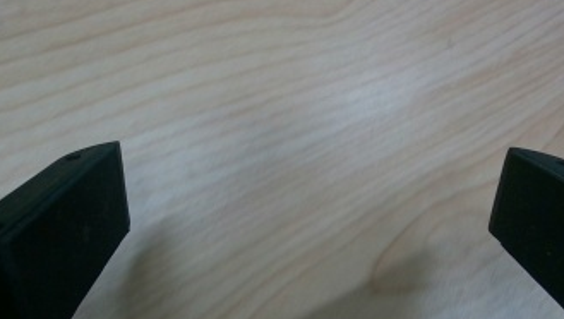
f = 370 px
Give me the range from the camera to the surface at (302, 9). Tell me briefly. Depth: 151 mm.
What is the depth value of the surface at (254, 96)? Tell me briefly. Close to 131 mm.
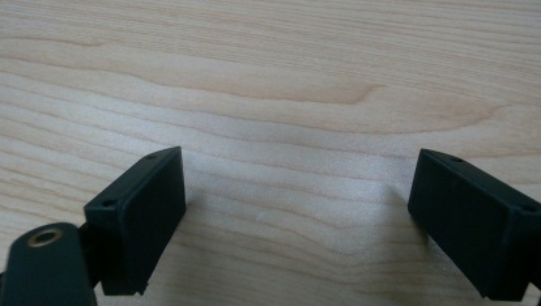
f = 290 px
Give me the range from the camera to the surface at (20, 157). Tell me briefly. Depth: 123 mm.
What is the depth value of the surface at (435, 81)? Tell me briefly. Close to 138 mm.
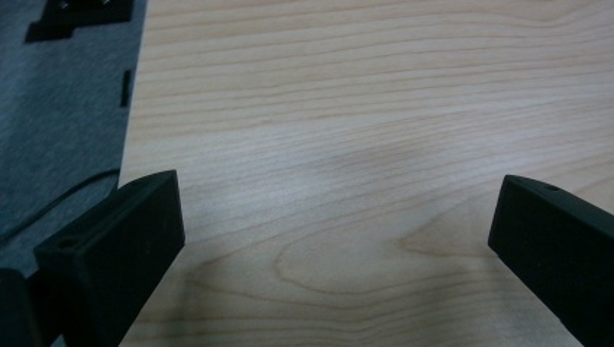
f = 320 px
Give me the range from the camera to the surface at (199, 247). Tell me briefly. Depth: 110 mm.
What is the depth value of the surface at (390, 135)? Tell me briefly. Close to 128 mm.
